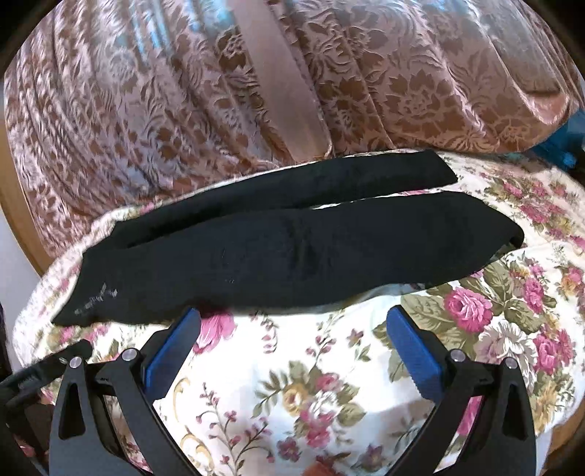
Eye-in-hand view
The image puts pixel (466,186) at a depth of 0.317 m.
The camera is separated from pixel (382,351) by 0.153 m.
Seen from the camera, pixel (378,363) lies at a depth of 0.146 m.
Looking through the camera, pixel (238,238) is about 0.299 m away.
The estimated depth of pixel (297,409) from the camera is 0.131 m.
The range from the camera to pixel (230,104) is 0.419 m.
